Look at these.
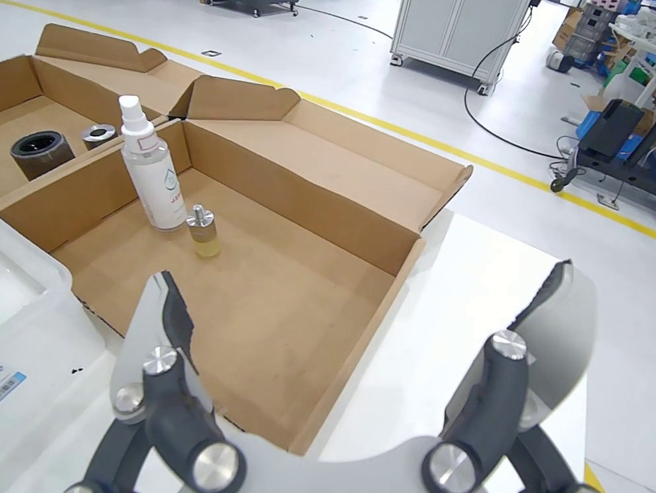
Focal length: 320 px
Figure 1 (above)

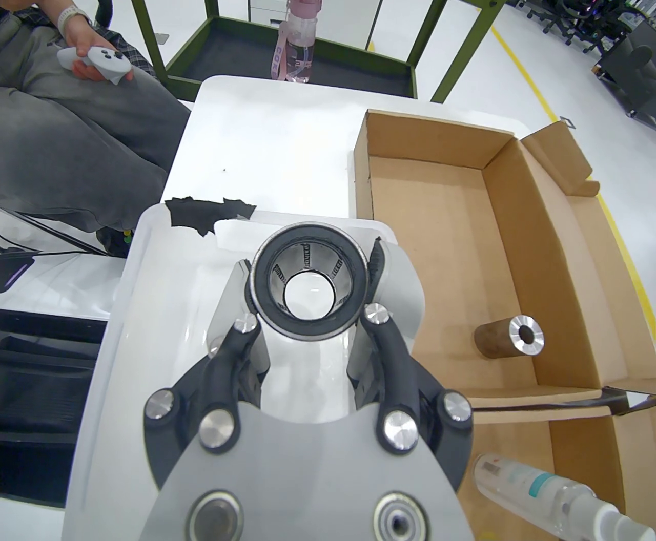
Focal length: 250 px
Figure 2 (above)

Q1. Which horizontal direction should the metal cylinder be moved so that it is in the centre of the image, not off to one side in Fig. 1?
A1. right

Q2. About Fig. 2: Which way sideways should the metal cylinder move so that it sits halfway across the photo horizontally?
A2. left

